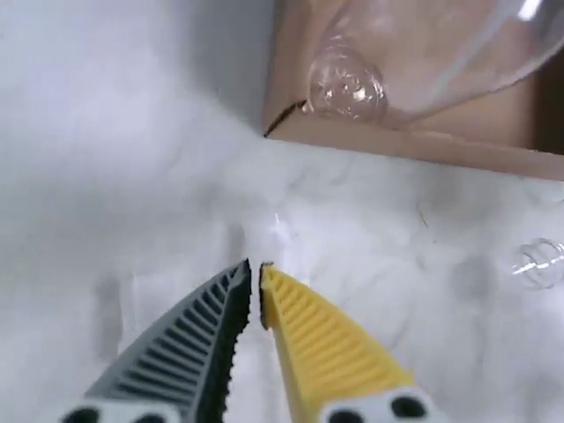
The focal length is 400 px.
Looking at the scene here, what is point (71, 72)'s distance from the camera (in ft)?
0.508

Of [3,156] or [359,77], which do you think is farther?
[359,77]

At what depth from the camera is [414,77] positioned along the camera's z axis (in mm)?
191

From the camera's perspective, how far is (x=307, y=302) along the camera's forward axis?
0.110 meters

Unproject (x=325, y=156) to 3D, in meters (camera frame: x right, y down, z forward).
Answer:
(0.019, -0.025, 0.178)

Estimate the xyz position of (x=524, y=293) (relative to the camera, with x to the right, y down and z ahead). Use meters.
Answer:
(0.118, 0.040, 0.196)

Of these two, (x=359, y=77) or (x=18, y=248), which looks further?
(x=359, y=77)

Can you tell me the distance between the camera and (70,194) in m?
0.151

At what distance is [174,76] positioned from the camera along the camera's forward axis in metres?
0.164

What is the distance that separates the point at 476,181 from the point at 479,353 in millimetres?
81

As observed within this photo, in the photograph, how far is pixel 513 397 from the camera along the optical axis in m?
0.190

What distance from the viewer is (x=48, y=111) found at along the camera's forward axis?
152mm

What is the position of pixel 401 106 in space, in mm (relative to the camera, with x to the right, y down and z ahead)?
(56, -50, 188)

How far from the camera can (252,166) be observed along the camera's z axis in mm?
169

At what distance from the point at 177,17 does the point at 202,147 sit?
56 millimetres

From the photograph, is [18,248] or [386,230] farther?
[386,230]

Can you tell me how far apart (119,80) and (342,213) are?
0.352ft

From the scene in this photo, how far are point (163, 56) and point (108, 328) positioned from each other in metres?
0.109

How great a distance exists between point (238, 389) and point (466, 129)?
0.159m

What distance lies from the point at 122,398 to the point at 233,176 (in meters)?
0.104

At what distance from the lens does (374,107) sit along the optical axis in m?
0.185
